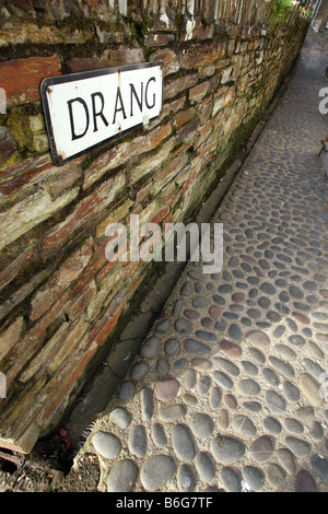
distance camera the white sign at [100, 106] ~99.8 cm
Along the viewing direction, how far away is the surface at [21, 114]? ~79.5 cm
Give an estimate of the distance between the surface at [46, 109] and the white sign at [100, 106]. ~21.0 cm
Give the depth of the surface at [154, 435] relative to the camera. ~144.5 cm
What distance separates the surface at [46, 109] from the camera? ~83.3 cm
